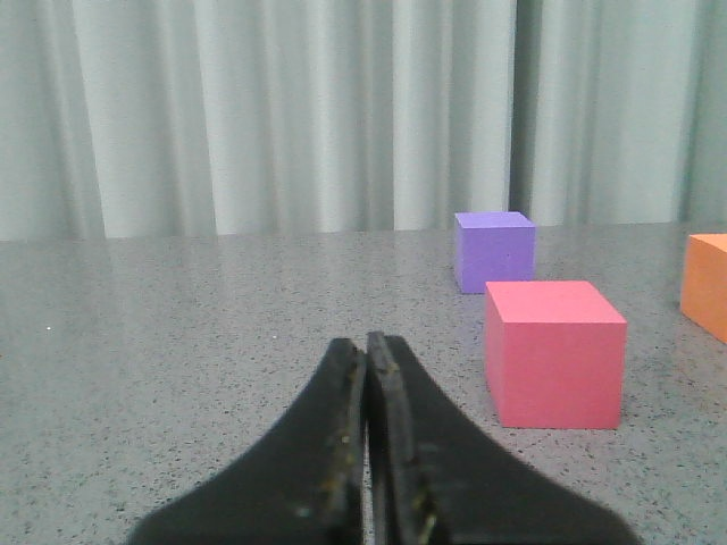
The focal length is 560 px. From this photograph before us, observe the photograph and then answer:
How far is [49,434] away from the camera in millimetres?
305

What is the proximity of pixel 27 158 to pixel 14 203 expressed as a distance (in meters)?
0.061

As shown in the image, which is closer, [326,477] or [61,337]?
[326,477]

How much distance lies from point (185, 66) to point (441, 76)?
1.027ft

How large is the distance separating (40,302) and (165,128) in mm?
291

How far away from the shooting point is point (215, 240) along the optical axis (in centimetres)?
70.0

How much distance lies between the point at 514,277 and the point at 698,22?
0.416m

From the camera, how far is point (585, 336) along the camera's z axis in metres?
0.277

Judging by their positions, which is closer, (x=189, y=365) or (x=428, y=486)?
(x=428, y=486)

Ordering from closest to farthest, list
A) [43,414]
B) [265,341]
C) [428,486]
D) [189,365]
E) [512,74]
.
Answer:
1. [428,486]
2. [43,414]
3. [189,365]
4. [265,341]
5. [512,74]

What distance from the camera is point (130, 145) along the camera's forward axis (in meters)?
0.698

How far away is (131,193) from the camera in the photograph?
0.712 metres

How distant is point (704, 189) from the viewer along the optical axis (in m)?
0.726

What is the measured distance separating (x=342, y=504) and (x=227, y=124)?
2.195 ft

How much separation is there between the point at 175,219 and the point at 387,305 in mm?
400

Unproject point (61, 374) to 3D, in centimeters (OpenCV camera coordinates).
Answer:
(-20.0, 8.4, 37.2)

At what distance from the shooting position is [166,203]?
2.413 feet

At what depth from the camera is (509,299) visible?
1.010 feet

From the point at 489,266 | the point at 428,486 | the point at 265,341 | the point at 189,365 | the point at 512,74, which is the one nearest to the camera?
the point at 428,486

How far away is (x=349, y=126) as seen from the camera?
0.697m

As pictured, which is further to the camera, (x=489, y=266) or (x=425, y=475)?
(x=489, y=266)

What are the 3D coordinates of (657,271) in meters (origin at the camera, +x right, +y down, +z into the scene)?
(0.273, 0.023, 0.524)

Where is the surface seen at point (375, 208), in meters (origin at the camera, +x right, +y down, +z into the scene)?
(0.015, -0.052, 0.739)
